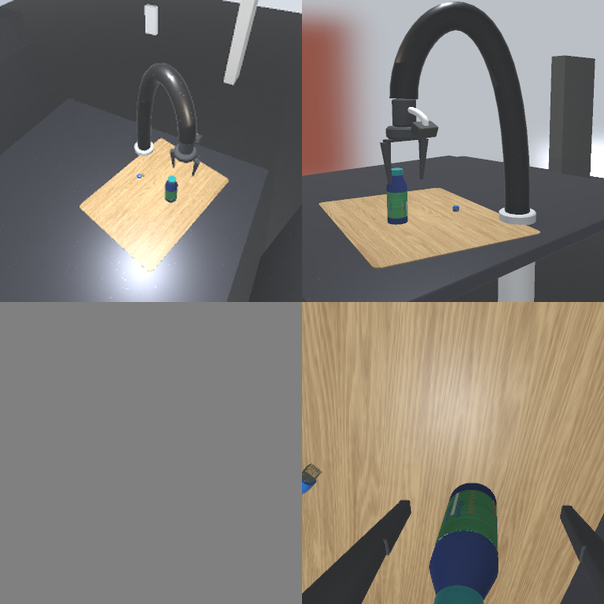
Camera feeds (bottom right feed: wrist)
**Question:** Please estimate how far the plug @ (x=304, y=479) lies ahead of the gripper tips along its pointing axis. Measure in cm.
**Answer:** 9.9 cm.

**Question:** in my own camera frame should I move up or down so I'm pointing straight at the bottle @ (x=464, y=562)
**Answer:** Down.

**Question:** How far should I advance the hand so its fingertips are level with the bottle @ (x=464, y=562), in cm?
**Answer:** 0.9 cm.

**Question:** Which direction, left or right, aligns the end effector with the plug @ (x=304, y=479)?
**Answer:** Left.

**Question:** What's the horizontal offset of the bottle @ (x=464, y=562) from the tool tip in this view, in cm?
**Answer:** Left: 1.3 cm.

